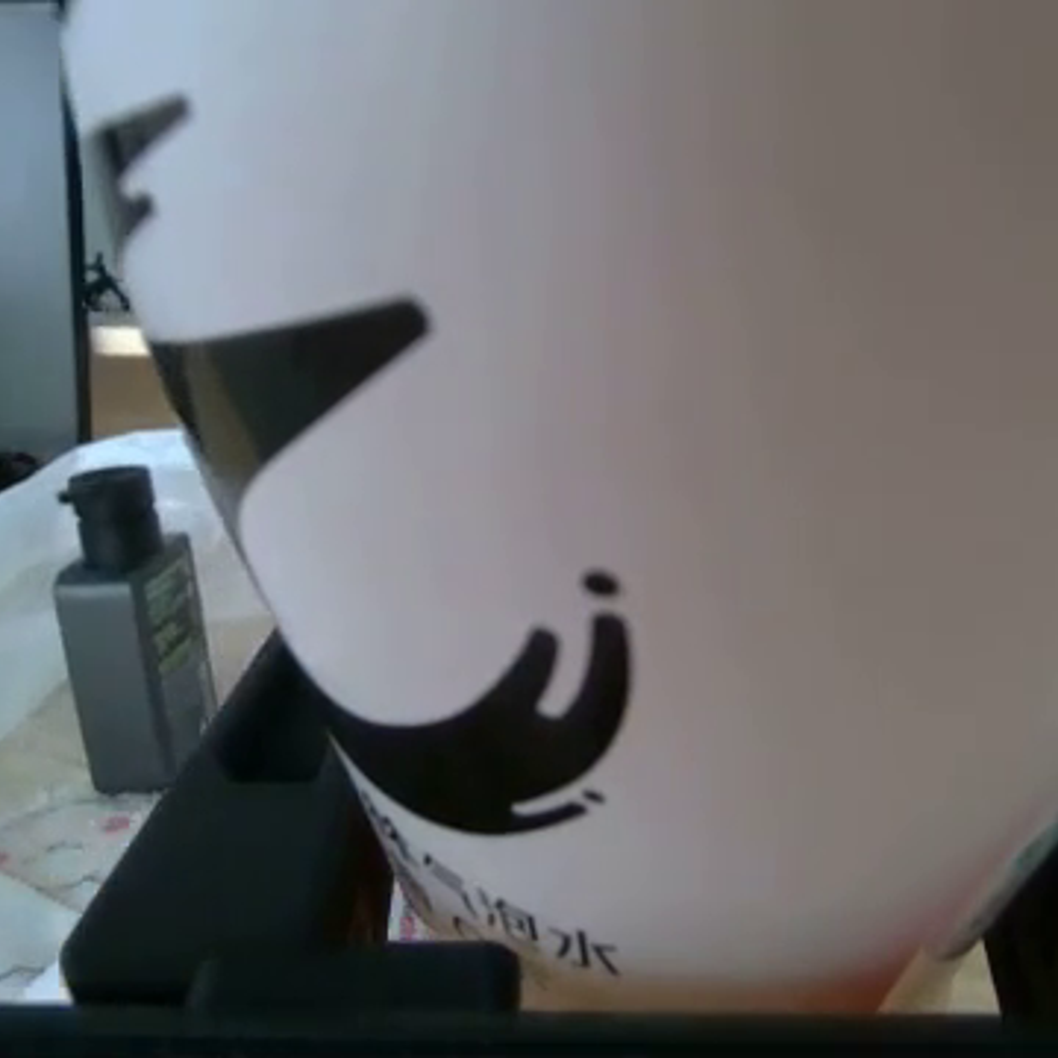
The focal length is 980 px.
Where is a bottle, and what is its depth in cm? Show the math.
Pixel: (124, 598)
Endpoints: (64, 641), (200, 615)
Span in pixels = √((200 - 64)² + (641 - 615)²) = 138 px
True span ≈ 5.6 cm
Depth = focal length · true span / span in pixels = 980 · 5.6 / 138 = 39.8 cm
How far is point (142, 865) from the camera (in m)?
0.074
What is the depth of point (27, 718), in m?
0.447
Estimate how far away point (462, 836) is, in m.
0.070
